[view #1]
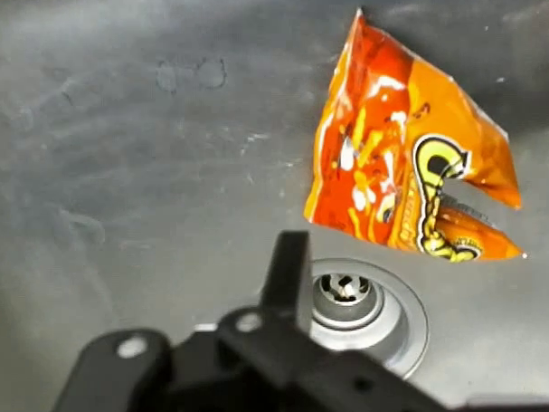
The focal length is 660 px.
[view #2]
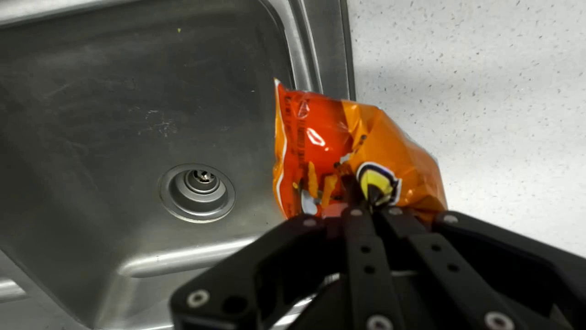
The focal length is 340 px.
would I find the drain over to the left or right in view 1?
right

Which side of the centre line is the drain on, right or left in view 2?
left

